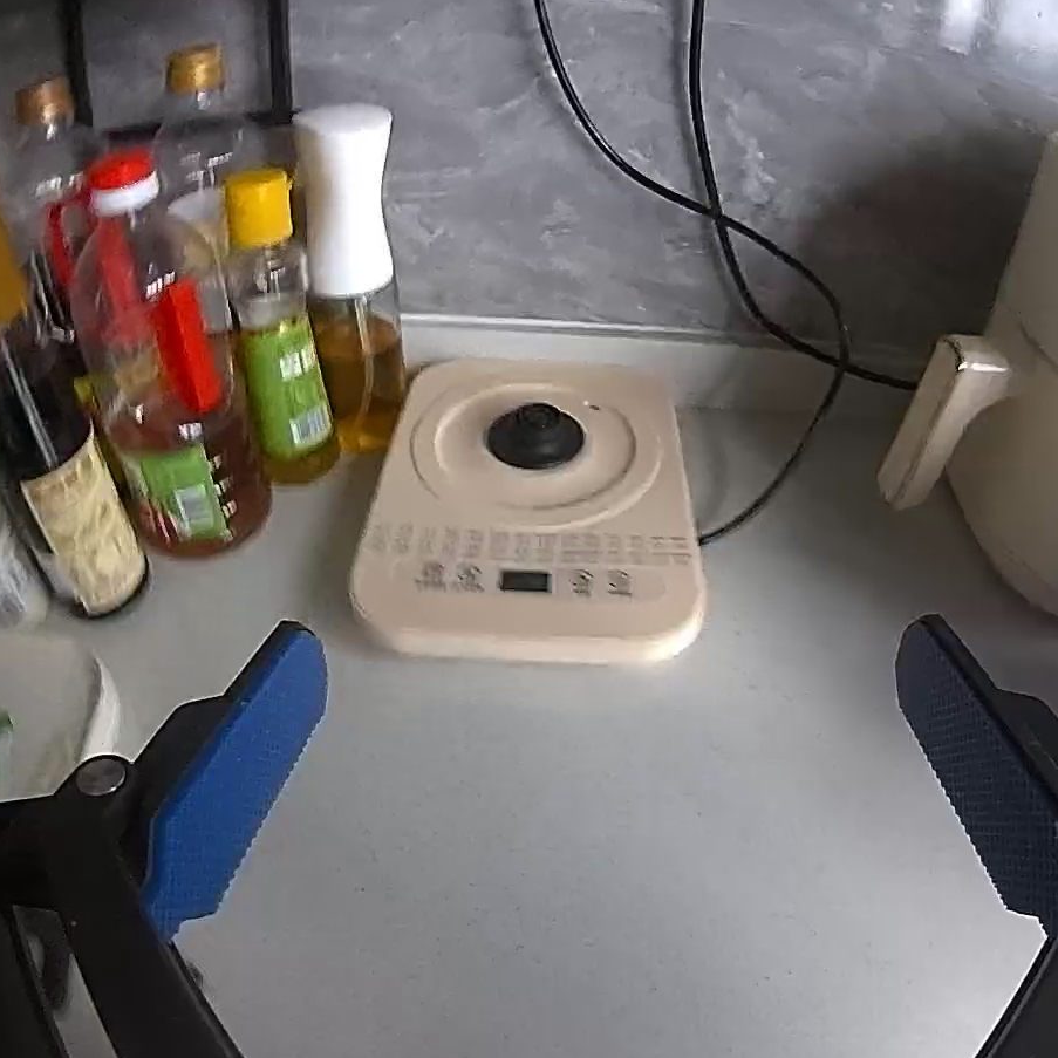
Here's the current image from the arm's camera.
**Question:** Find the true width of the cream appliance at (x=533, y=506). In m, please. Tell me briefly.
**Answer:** About 0.169 meters across.

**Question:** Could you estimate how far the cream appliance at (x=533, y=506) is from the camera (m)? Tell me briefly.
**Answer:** 0.377 meters.

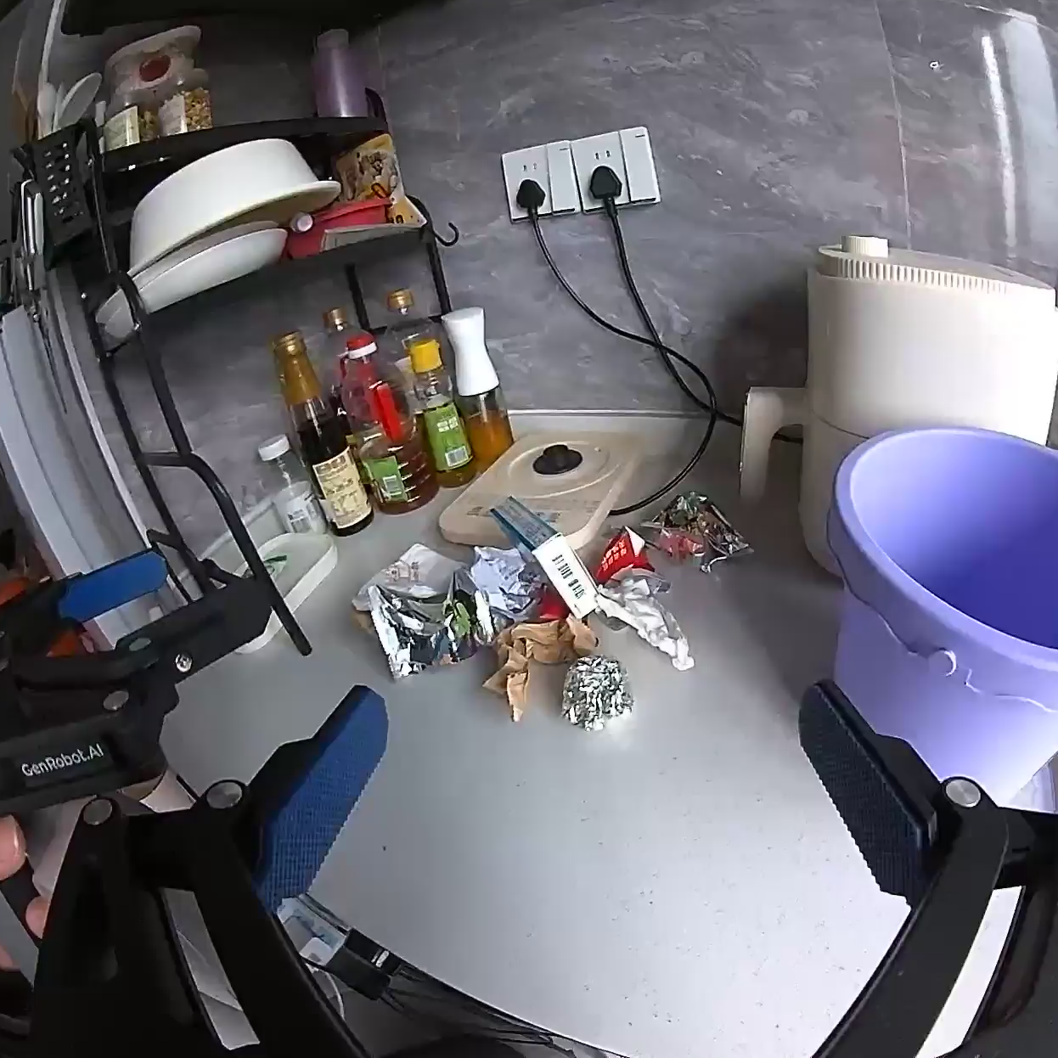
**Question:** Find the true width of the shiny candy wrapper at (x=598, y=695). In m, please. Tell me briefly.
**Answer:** About 0.043 meters across.

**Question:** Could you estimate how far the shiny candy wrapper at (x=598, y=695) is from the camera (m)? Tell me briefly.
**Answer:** 0.313 meters.

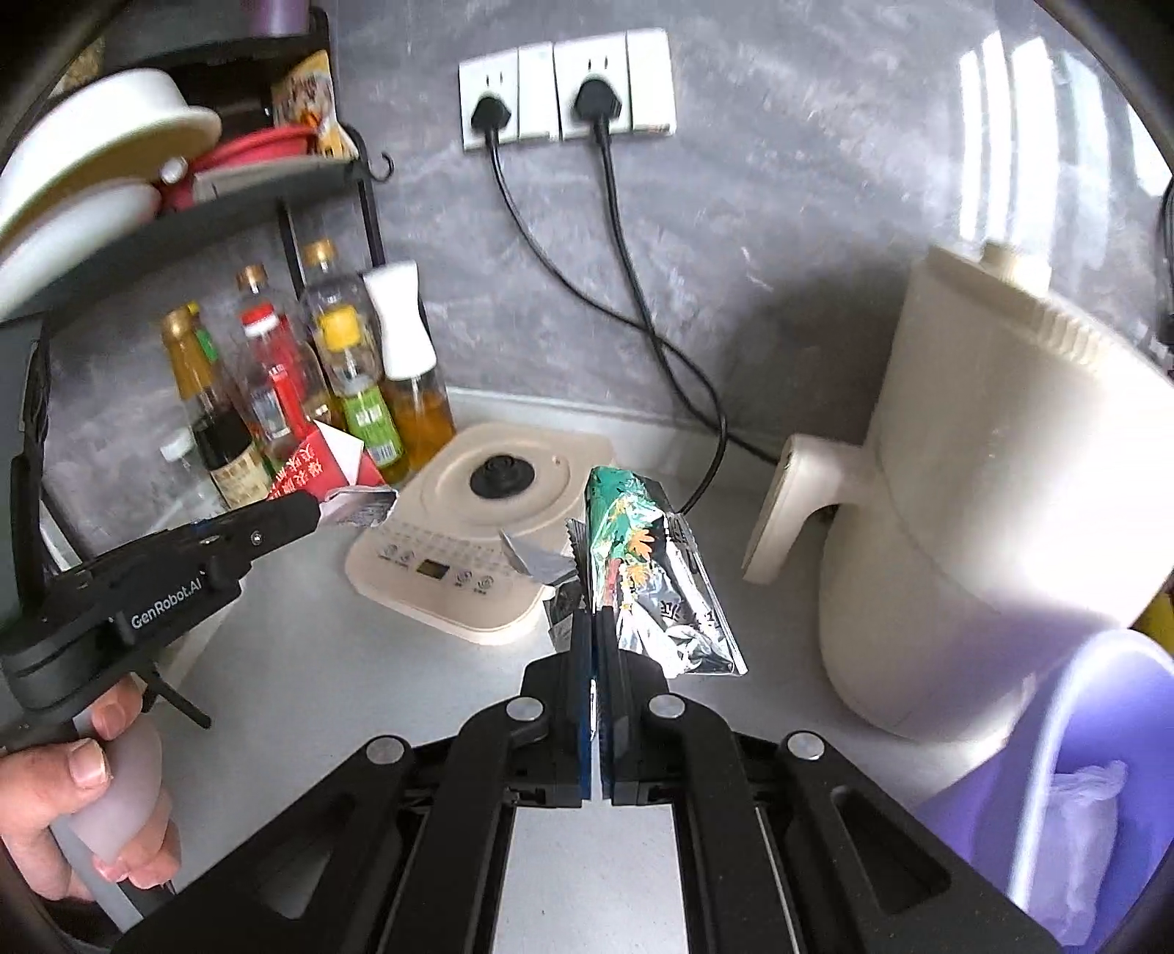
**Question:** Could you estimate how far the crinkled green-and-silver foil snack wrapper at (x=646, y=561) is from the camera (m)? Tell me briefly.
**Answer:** 0.130 meters.

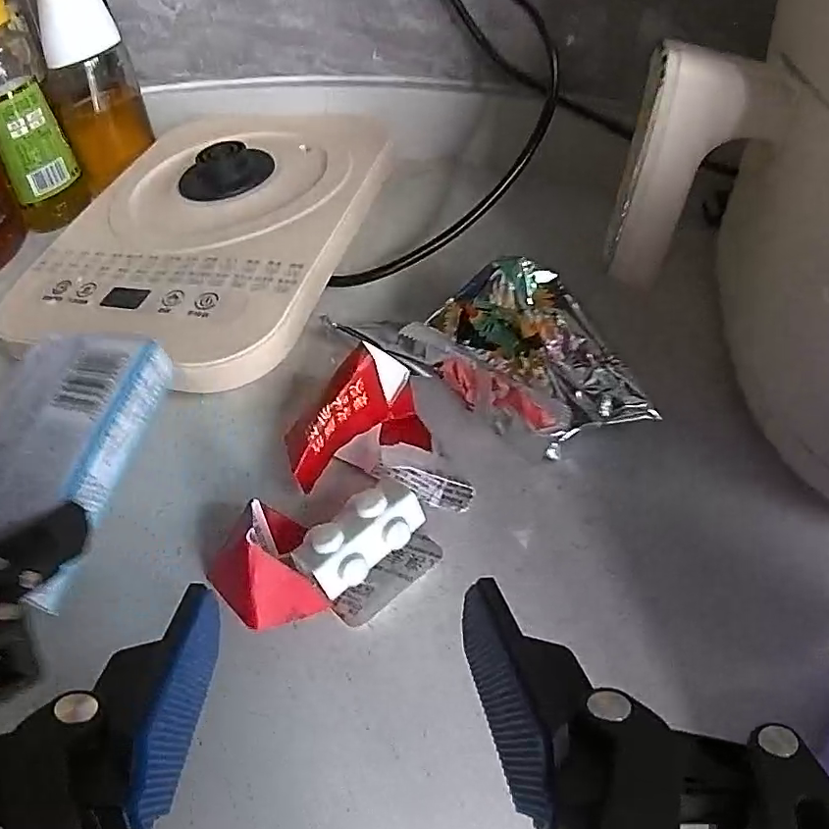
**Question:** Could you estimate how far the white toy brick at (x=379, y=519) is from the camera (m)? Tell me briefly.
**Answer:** 0.186 meters.

